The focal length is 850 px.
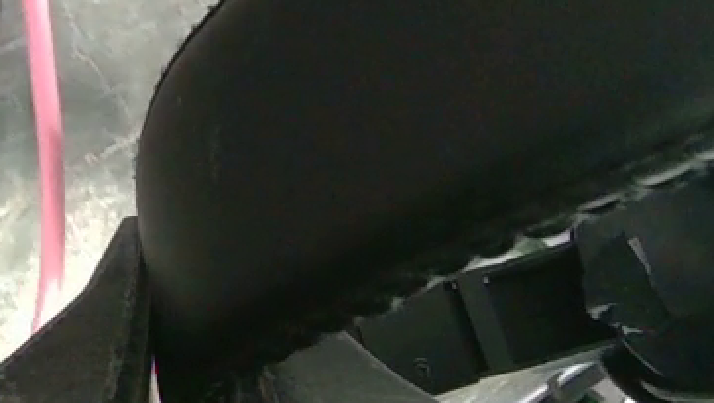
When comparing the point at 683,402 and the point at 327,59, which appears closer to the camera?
the point at 327,59

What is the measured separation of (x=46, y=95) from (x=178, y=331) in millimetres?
58

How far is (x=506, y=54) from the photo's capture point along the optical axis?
0.072 meters

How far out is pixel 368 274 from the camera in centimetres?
7.7

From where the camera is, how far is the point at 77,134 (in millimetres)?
149

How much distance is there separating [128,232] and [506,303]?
0.095 metres

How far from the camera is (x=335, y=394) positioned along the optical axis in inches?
3.05

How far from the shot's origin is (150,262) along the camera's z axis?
9.8cm

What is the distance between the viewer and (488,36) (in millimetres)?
73

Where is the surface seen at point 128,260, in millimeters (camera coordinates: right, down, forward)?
(-31, 8, 114)

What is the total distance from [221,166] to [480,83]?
0.029m

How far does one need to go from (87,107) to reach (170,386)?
70 mm

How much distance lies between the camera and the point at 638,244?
0.635ft

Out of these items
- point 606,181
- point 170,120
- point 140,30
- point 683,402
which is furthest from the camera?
point 683,402

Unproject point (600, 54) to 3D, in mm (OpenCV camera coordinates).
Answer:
(19, -12, 70)

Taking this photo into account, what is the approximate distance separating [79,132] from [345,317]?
8.7 cm

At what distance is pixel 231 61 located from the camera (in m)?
0.089

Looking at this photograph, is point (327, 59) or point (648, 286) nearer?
point (327, 59)

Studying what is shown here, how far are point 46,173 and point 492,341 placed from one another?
100 mm

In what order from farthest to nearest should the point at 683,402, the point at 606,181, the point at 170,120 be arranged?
the point at 683,402 > the point at 170,120 > the point at 606,181

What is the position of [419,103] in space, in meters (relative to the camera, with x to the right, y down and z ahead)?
(0.005, -0.009, 0.075)

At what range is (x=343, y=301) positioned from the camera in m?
0.080

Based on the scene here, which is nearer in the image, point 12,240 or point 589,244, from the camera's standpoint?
point 12,240
